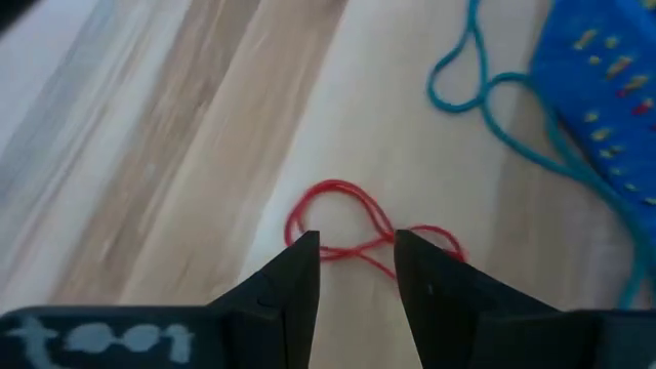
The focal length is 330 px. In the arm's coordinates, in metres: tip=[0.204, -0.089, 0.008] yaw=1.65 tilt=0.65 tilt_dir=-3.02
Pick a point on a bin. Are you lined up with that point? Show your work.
Bin: at (606, 83)
Where the gripper would land, going straight down: (358, 253)
Gap right in the image ≈ 0.079 m
Gap up in the image ≈ 0.050 m
Image right, in the arm's axes = (cos(yaw), sin(yaw)) = (cos(1.65), sin(1.65)) = (-0.079, 0.997)
Image up, in the arm's axes = (-sin(yaw), cos(yaw)) = (-0.997, -0.079)
Move = gap right × image right + gap up × image up = 0.079 × (-0.079, 0.997) + 0.050 × (-0.997, -0.079) = (-0.056, 0.075) m
Goal = tip + move = (0.204, -0.089) + (-0.056, 0.075) = (0.148, -0.014) m
Distance to move = √((-0.056)² + 0.075²) = 0.094 m
Lined up (within 0.02 m)? 0.094 ≥ 0.02, so no
